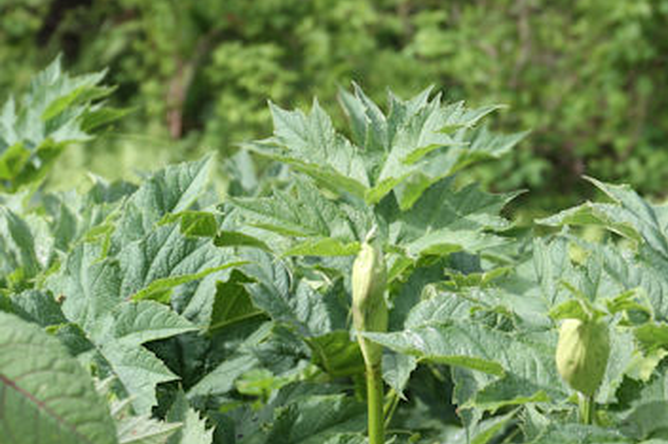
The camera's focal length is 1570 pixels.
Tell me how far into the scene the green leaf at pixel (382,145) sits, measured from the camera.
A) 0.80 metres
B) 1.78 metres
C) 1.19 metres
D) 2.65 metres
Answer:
B) 1.78 metres
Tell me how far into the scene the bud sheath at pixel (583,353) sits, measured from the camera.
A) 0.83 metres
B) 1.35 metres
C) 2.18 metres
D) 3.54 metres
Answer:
B) 1.35 metres
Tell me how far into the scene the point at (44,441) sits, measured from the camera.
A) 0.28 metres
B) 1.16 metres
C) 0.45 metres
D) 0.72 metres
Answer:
B) 1.16 metres
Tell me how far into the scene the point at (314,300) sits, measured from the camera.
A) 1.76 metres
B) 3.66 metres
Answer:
A) 1.76 metres
